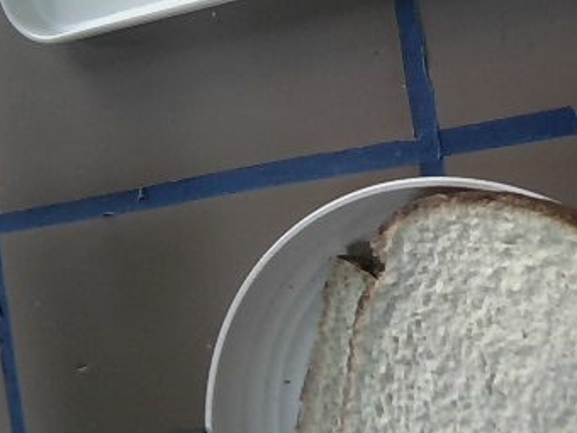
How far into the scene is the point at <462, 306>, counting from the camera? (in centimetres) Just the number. 24.8
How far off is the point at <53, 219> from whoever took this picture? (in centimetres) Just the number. 39.4
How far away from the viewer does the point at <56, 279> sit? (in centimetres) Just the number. 39.6
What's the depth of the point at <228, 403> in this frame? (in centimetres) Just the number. 31.6
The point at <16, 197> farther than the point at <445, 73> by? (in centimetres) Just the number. 12.6
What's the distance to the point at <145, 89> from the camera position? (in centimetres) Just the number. 35.6
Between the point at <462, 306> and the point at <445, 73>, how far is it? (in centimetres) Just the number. 8.6
